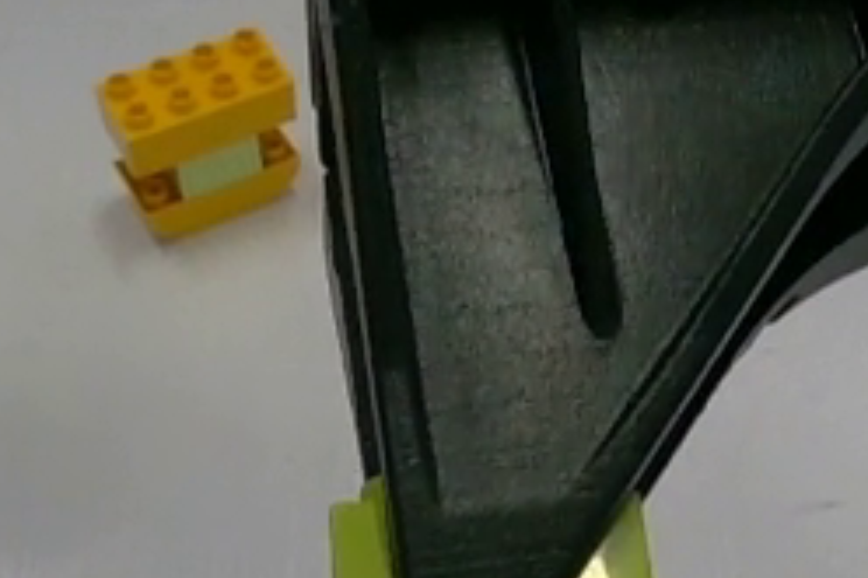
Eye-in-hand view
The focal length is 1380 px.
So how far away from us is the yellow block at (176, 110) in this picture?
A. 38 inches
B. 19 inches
B. 19 inches
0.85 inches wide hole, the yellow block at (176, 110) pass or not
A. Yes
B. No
B. No
